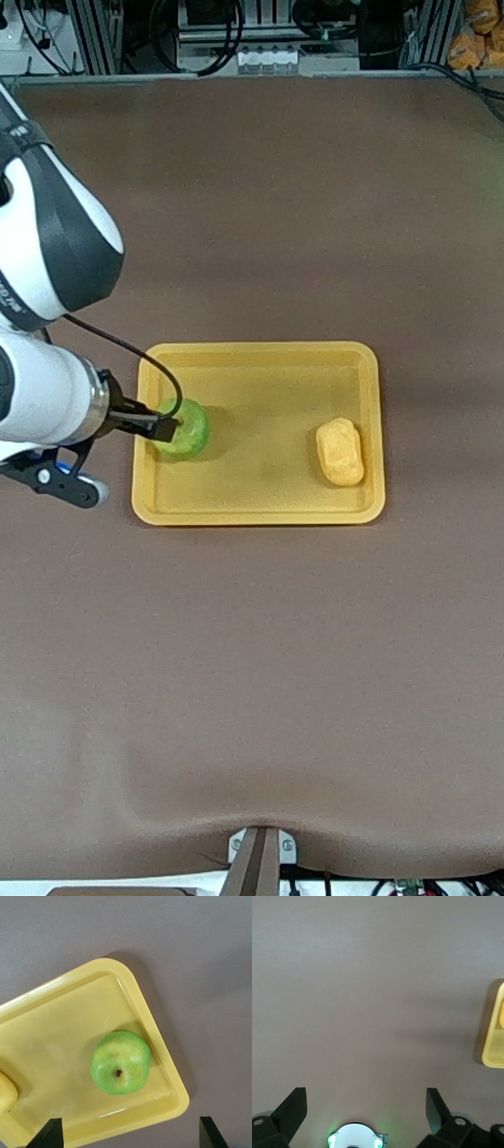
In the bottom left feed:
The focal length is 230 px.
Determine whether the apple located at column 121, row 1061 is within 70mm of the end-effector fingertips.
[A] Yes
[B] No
[B] No
